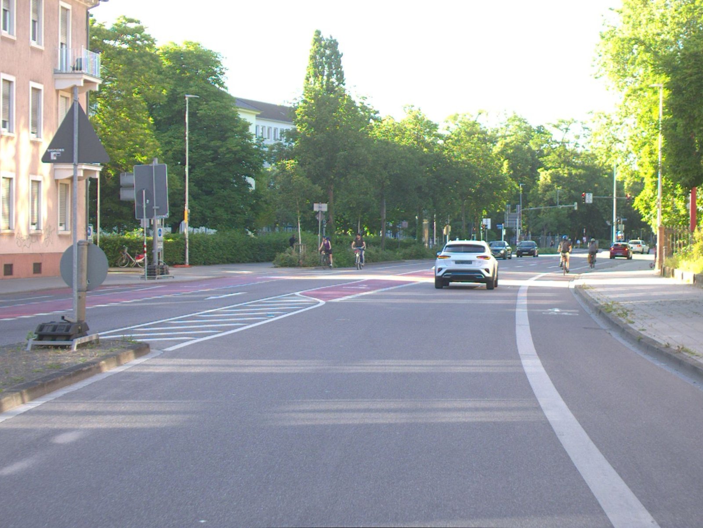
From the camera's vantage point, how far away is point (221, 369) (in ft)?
54.9

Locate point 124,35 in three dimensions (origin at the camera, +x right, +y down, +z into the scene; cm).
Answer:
(-1105, -1098, 7320)

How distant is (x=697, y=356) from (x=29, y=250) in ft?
124

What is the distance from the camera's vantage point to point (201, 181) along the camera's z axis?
76.4 meters

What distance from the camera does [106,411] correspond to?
12.6 m

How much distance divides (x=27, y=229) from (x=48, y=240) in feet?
6.80

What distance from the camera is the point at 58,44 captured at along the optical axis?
56318 millimetres

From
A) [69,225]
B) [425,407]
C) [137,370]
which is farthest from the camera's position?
[69,225]

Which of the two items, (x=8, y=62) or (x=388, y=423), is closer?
(x=388, y=423)

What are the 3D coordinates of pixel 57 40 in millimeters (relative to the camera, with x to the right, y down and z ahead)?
(-10972, -8287, 56316)

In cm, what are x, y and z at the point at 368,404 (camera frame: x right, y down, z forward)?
(16, 127, 1371)

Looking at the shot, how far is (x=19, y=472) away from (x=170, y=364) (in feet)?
25.4

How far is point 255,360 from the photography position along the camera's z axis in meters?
18.3

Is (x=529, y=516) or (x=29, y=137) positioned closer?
(x=529, y=516)

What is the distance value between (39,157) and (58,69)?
12.6 feet

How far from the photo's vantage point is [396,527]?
7.98 m

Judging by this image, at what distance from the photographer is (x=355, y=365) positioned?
58.8 feet

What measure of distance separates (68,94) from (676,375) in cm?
4256

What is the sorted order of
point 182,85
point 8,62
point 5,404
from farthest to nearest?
point 182,85 → point 8,62 → point 5,404

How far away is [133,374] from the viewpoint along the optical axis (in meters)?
15.8

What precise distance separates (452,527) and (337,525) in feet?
2.02

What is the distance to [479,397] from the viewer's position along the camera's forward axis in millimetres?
14783
